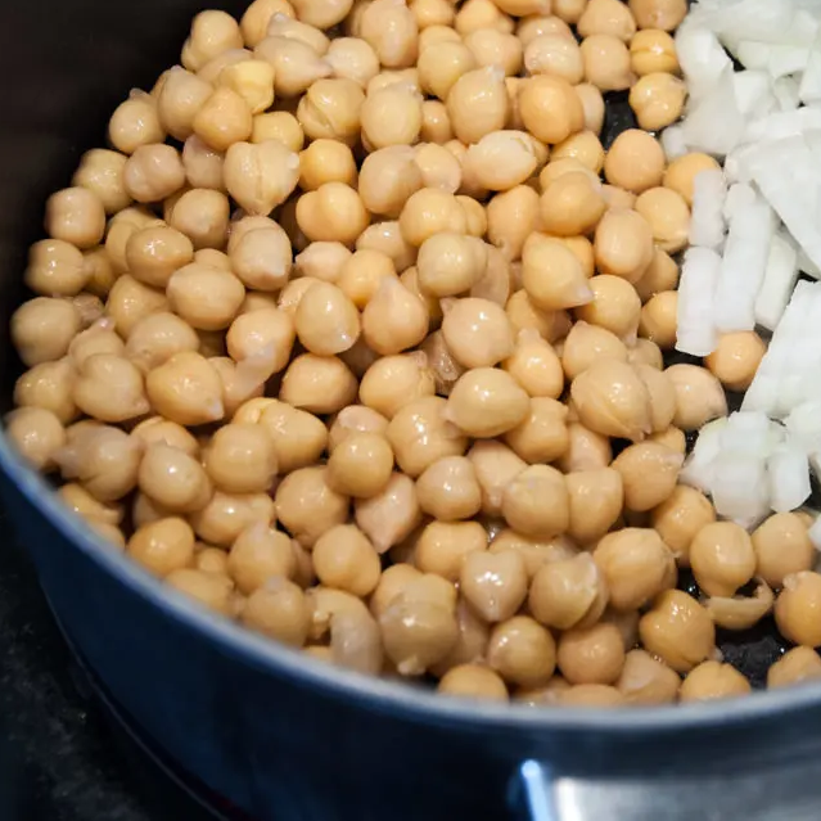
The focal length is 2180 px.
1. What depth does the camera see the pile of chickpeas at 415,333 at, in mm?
333 millimeters
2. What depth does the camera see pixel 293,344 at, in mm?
338 millimeters
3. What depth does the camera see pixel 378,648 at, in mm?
303 millimeters
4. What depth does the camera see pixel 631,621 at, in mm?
323 millimeters
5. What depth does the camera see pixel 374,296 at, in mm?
336 millimeters
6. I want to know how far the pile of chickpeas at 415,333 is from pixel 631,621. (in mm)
55 millimeters
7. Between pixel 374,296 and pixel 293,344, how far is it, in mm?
15 millimeters
